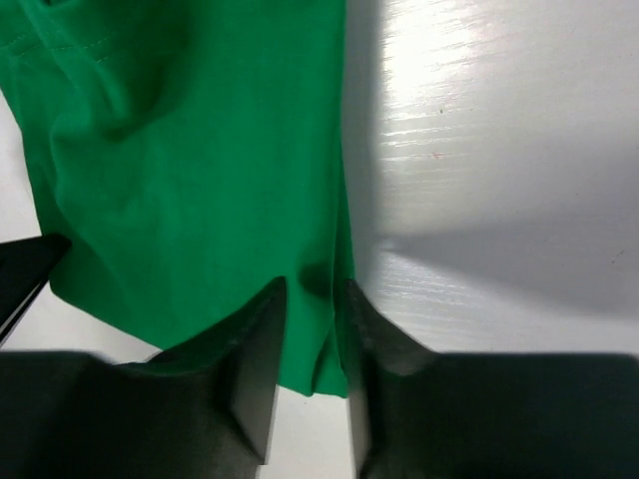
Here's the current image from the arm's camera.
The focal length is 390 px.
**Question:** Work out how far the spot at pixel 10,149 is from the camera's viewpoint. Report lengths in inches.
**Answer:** 11.1 in

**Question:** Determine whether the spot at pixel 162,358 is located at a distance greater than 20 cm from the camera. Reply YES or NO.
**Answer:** NO

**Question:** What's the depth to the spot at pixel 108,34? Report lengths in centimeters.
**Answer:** 14.3 cm

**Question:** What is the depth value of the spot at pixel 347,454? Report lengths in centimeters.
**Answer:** 23.3 cm

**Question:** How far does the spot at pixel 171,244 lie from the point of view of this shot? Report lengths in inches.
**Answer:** 8.0 in

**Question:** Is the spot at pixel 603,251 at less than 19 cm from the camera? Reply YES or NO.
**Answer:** YES

